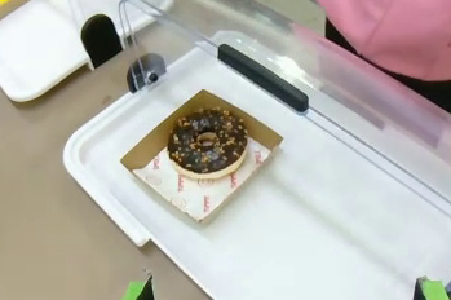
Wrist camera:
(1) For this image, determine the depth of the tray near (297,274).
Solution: 46.9 cm
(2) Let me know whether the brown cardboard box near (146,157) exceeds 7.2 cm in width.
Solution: yes
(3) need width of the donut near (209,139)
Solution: 9.3 cm
